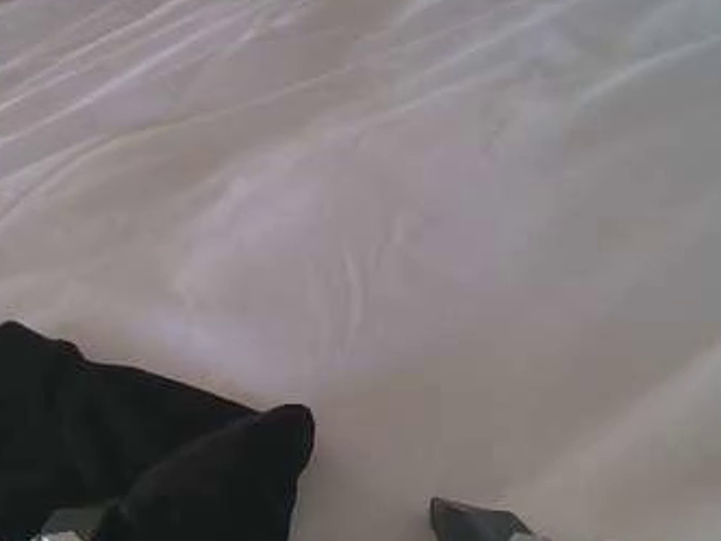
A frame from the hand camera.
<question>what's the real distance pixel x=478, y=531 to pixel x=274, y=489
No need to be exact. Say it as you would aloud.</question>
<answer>two inches</answer>
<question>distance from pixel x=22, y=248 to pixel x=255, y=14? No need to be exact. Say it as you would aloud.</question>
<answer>sixteen inches</answer>
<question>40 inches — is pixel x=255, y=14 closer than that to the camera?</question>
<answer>yes</answer>
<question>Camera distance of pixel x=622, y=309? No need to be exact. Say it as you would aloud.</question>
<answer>ten inches</answer>
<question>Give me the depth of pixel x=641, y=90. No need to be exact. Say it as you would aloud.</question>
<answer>sixteen inches</answer>
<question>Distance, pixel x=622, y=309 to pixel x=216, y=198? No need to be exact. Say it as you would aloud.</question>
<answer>seven inches</answer>
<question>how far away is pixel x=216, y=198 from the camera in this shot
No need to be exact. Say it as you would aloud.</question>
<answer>fourteen inches</answer>
